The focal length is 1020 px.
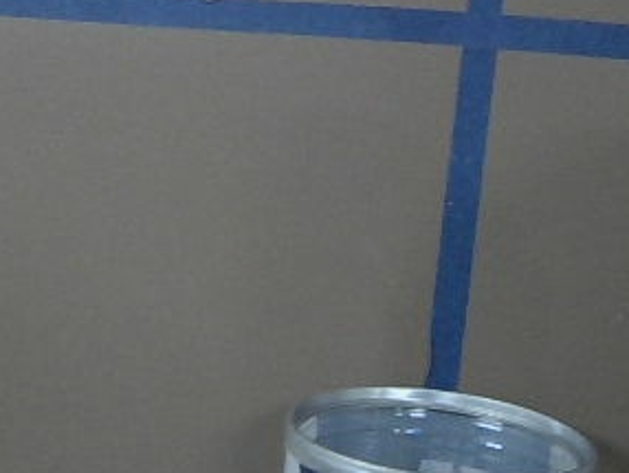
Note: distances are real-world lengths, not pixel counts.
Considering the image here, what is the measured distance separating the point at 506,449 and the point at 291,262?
0.081 m

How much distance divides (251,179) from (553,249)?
91 mm

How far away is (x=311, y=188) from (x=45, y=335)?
0.098 m

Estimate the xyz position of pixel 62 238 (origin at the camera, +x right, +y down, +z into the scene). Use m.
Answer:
(-0.079, 0.000, 0.325)

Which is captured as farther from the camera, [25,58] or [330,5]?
[25,58]

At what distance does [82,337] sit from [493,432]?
13.0 cm

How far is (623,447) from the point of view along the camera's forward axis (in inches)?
11.35

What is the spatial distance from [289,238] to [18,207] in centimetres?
9.0

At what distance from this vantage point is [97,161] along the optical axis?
0.320 metres

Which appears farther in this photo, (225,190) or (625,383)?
(225,190)

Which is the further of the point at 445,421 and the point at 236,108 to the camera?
the point at 236,108

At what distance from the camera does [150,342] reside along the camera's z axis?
1.050ft

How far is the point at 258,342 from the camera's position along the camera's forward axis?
31.2cm

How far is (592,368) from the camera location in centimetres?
28.9

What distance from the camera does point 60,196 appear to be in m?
0.324

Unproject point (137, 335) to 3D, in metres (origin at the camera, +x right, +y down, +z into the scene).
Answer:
(-0.055, 0.030, 0.321)

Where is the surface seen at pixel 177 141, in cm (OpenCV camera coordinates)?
(-4.2, -2.9, 31.4)

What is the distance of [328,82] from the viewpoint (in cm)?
30.1

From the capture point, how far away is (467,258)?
295 mm

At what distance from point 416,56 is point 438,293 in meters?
0.069

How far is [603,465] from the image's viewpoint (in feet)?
0.951
